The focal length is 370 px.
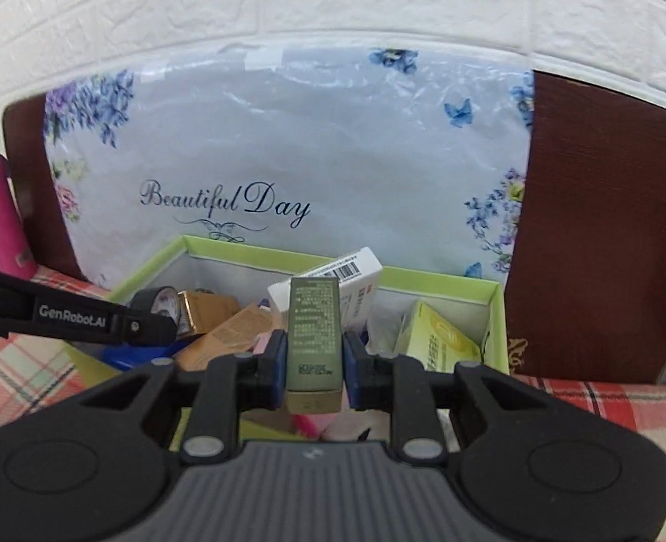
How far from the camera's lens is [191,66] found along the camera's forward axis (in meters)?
0.250

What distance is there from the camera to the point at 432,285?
27.4cm

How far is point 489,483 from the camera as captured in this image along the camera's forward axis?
0.047m

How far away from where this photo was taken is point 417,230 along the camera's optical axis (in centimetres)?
26.5

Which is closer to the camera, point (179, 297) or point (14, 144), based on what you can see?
point (179, 297)

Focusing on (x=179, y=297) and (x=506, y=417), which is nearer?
(x=506, y=417)

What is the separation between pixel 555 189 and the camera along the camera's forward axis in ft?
0.729

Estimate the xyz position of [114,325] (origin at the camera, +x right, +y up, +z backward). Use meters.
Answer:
(-0.088, -0.023, -0.133)

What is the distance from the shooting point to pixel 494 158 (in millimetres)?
225

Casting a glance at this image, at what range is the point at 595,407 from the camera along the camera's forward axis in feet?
0.806

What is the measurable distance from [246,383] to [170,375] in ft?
0.066

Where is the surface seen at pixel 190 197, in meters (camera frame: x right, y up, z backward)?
(-0.125, 0.064, -0.307)

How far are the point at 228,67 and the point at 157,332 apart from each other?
0.648ft

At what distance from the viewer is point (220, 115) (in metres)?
0.262

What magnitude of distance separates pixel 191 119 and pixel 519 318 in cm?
31.2

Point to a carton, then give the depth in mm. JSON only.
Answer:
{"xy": [314, 335], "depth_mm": 134}

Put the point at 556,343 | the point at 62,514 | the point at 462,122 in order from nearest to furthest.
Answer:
the point at 62,514 → the point at 462,122 → the point at 556,343

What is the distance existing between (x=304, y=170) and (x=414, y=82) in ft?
0.336
